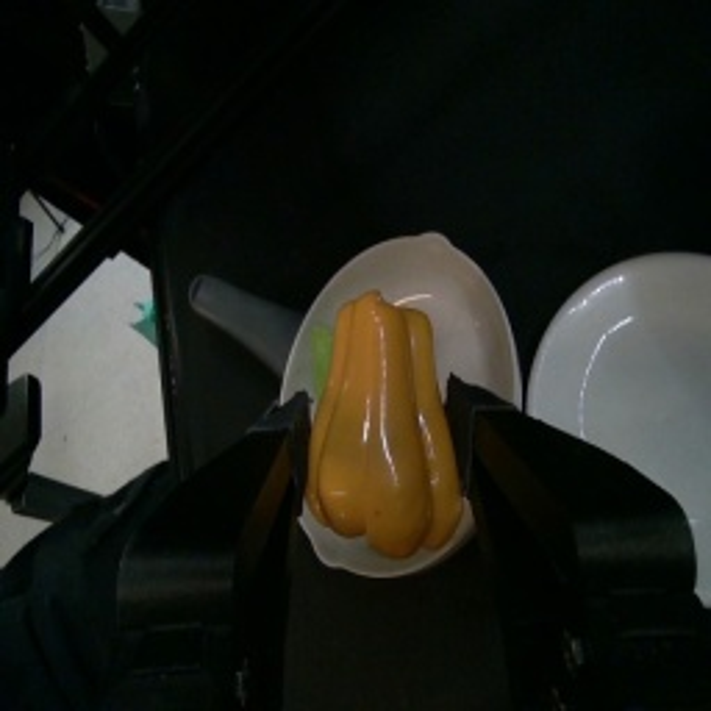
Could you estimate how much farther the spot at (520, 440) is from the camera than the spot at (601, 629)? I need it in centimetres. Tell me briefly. About 3.1 centimetres.
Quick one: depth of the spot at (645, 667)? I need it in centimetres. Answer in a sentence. I'd estimate 6.4 centimetres.
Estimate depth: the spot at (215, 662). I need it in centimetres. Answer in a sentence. That's 6.8 centimetres.
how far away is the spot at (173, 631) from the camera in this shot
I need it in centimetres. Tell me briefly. Estimated at 7.1 centimetres.
